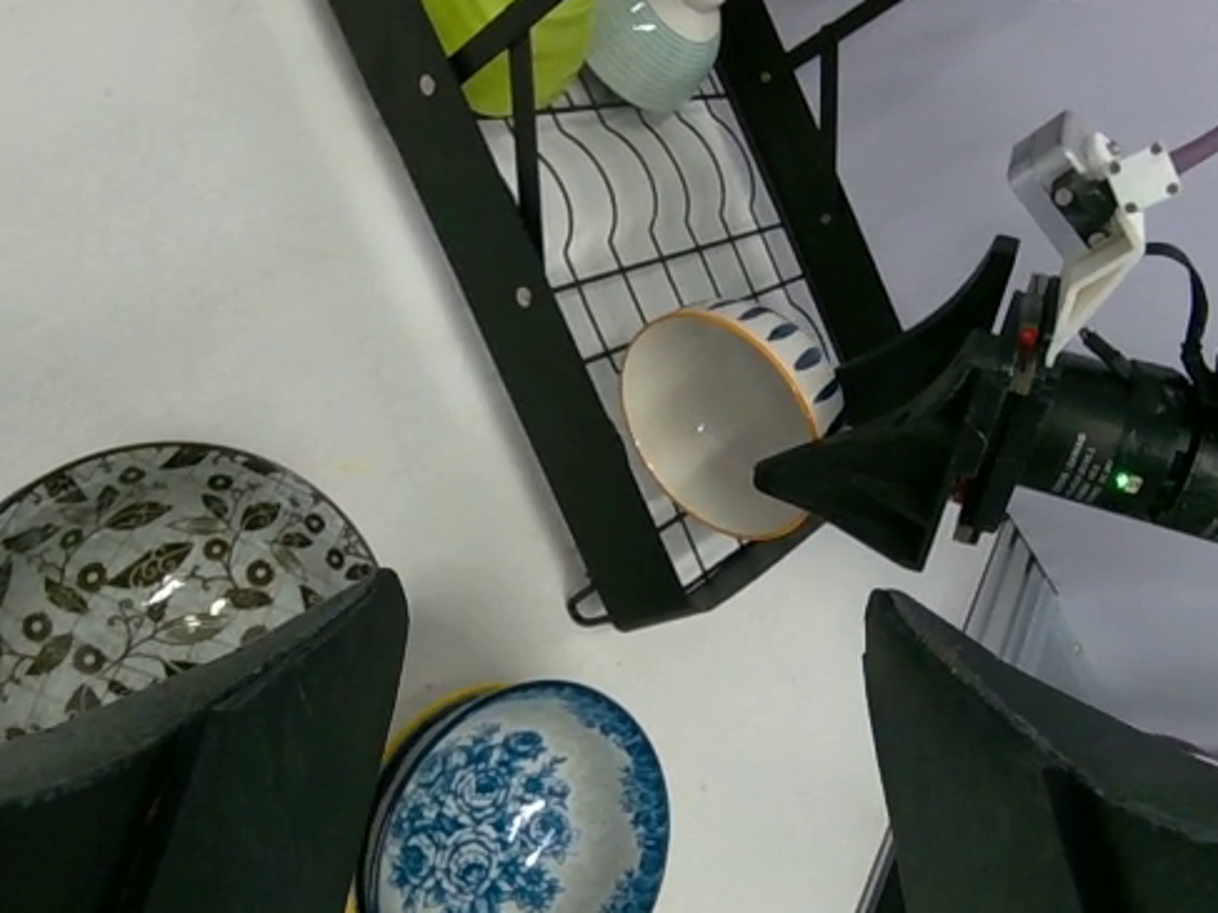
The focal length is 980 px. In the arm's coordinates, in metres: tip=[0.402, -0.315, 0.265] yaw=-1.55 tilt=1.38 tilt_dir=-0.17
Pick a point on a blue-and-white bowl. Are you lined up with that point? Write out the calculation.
Blue-and-white bowl: at (511, 871)
Where the gripper would land if lowered vertically: (123, 768)
Error right in the image ≈ 0.140 m
Error up in the image ≈ -0.026 m
Image right, in the arm's axes = (cos(yaw), sin(yaw)) = (cos(-1.55), sin(-1.55)) = (0.021, -1.000)
Image up, in the arm's axes = (-sin(yaw), cos(yaw)) = (1.000, 0.021)
Move = error right · image right + error up · image up = 0.140 · (0.021, -1.000) + (-0.026) · (1.000, 0.021) = (-0.023, -0.141) m
New position = tip + move = (0.402, -0.315) + (-0.023, -0.141) = (0.379, -0.456) m
Length of the move = √((-0.023)² + (-0.141)²) = 0.143 m
Lined up (within 0.02 m)? 0.143 ≥ 0.02, so no
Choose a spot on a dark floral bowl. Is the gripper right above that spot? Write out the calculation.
Dark floral bowl: at (143, 559)
Where the gripper would land if lowered vertically: (123, 768)
Error right in the image ≈ -0.017 m, after correcting for the viewing angle (in raw pixels, the point is right of the landing spot)
Error up in the image ≈ 0.058 m
Image right, in the arm's axes = (cos(yaw), sin(yaw)) = (cos(-1.55), sin(-1.55)) = (0.021, -1.000)
Image up, in the arm's axes = (-sin(yaw), cos(yaw)) = (1.000, 0.021)
Move = error right · image right + error up · image up = -0.017 · (0.021, -1.000) + 0.058 · (1.000, 0.021) = (0.058, 0.018) m
New position = tip + move = (0.402, -0.315) + (0.058, 0.018) = (0.460, -0.297) m
Length of the move = √(0.058² + 0.018²) = 0.061 m
Lined up (within 0.02 m)? 0.061 ≥ 0.02, so no
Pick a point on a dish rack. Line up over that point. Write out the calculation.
Dish rack: at (588, 218)
Where the gripper would land if lowered vertically: (123, 768)
Error right in the image ≈ 0.152 m
Error up in the image ≈ 0.291 m
Image right, in the arm's axes = (cos(yaw), sin(yaw)) = (cos(-1.55), sin(-1.55)) = (0.021, -1.000)
Image up, in the arm's axes = (-sin(yaw), cos(yaw)) = (1.000, 0.021)
Move = error right · image right + error up · image up = 0.152 · (0.021, -1.000) + 0.291 · (1.000, 0.021) = (0.294, -0.146) m
New position = tip + move = (0.402, -0.315) + (0.294, -0.146) = (0.696, -0.461) m
Length of the move = √(0.294² + (-0.146)²) = 0.328 m
Lined up before the move (within 0.02 m)? 0.328 ≥ 0.02, so no
